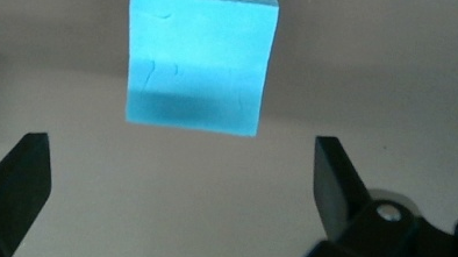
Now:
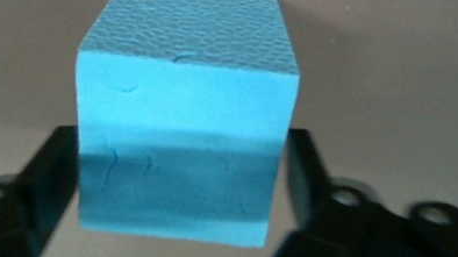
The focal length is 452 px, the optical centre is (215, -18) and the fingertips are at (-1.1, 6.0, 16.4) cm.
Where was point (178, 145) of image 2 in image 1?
[197, 56]
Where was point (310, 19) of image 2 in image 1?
out of view
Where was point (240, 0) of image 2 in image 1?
out of view
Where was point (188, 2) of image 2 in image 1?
out of view
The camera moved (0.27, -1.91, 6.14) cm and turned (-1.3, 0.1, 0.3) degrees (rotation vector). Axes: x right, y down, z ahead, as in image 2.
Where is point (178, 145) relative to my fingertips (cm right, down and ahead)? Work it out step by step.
Same point in image 1: (197, 56)
Lens distortion: small
Corrected for the turn = (197, 56) rotated by (1.3, -0.1, -0.3) degrees = (197, 46)
Disparity in y = 46 - 145 = -99 px
Pixels from centre = 46 - (-18) = 64 px
Depth = (focal length × move down - pixels from centre × move ahead) / disparity = (452 × (-1.91) - 64 × 6.14) / (-99) = (-863.32 - 392.96) / (-99) = -1256.28 / (-99) = 12.7 cm
Right of the camera = (x - centre x) × depth / focal length = (178 - 215) × 12.7 / 452 = -1.0 cm
Down from the camera = (y - centre y) × depth / focal length = (145 - (-18)) × 12.7 / 452 = 4.6 cm
Offset = (right, down, depth) - fingertips = (-1.0, 4.6, 12.7) - (-1.1, 6.0, 16.4) = (0.1, -1.4, -3.7) cm
Is that point where the fingertips would close? maybe
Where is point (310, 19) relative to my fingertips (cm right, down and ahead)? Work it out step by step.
Same point in image 1: out of view, so can't triangulate
Estimated depth ≈ 17.6 cm
Right of the camera = (x - centre x) × depth / focal length = (310 - 215) × 17.6 / 452 = 3.7 cm
Down from the camera = (y - centre y) × depth / focal length = (19 - (-18)) × 17.6 / 452 = 1.4 cm
Offset = (right, down, depth) - fingertips = (3.7, 1.4, 17.6) - (-1.1, 6.0, 16.4) = (4.8, -4.6, 1.2) cm
Is that point where the fingertips would close? no
